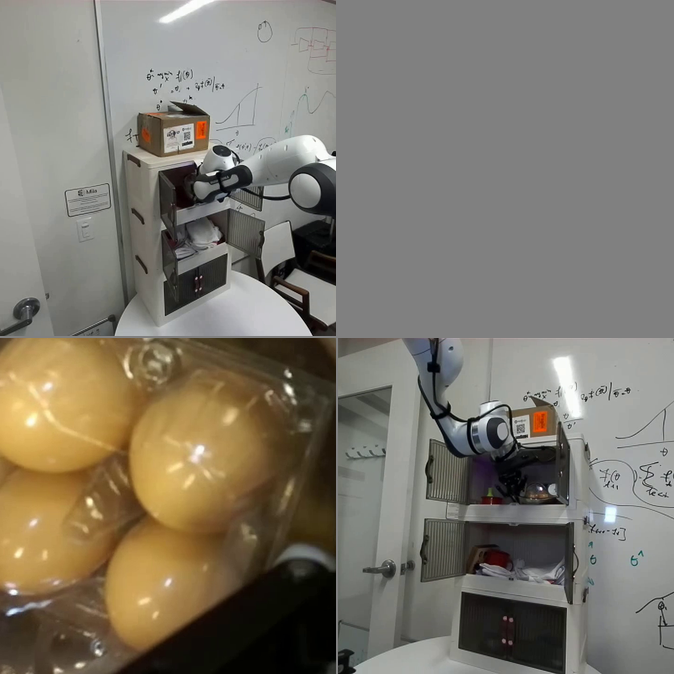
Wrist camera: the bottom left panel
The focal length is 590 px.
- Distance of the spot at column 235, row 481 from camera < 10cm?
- No.
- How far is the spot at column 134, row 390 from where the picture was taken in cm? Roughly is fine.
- 18cm.
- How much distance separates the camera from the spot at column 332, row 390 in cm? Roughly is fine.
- 17cm.
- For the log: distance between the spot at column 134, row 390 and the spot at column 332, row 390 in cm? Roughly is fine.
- 6cm.
